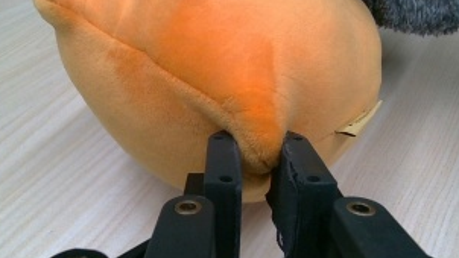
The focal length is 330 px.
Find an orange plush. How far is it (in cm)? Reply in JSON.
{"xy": [212, 46], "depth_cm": 11.1}
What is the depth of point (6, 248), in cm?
15.7
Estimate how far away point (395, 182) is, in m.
0.18
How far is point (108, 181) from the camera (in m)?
0.18
